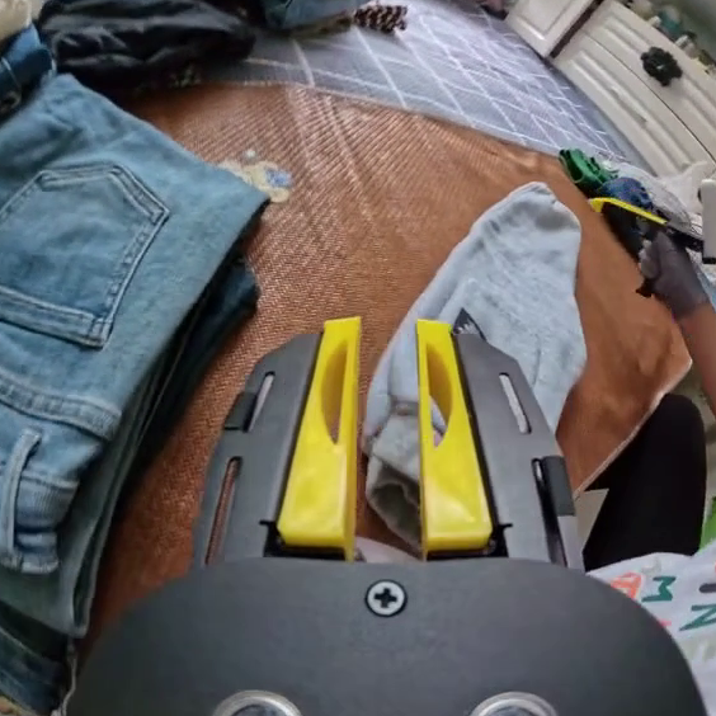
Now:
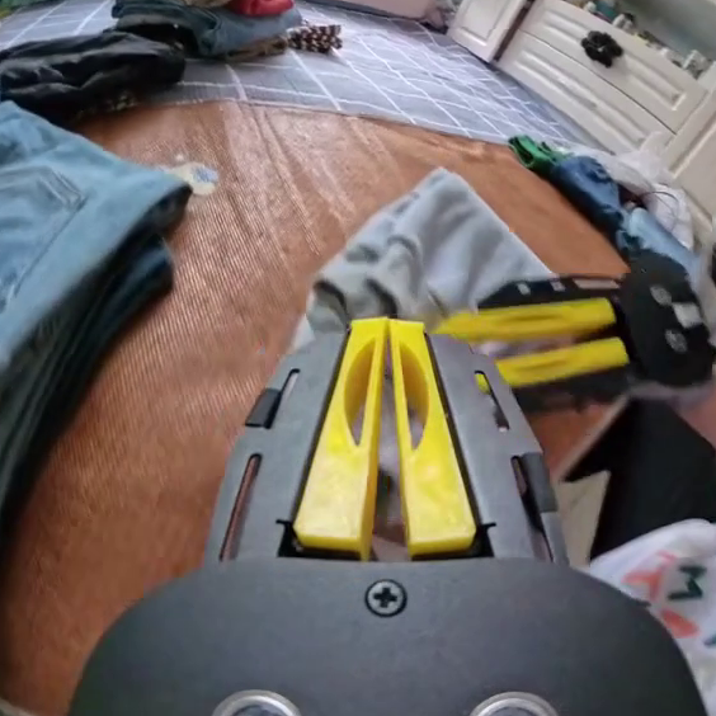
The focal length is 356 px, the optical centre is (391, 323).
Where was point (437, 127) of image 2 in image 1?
[495, 132]
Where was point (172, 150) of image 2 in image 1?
[241, 143]
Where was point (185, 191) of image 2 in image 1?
[267, 203]
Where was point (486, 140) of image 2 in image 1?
[539, 150]
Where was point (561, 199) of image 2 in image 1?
[604, 224]
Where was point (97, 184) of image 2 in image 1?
[178, 192]
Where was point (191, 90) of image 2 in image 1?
[258, 70]
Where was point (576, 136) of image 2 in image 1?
[623, 150]
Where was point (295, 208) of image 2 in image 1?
[366, 226]
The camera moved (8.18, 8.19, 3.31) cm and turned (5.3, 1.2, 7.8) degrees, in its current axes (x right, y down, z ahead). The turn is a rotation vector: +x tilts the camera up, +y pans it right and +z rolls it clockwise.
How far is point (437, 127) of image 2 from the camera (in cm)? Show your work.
Match in image 1: (495, 132)
Lens distortion: too large to triangulate
Depth ≈ 105.7 cm
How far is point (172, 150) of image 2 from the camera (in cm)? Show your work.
Match in image 1: (241, 143)
Lens distortion: too large to triangulate
Depth ≈ 49.3 cm
